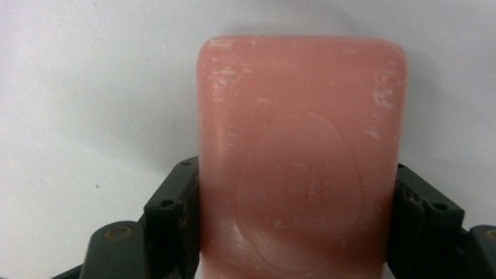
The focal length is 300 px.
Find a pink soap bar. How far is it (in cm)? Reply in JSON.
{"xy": [301, 124], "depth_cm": 6.4}
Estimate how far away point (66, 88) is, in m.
0.100
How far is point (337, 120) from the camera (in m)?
0.064
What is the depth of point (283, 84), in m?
0.063
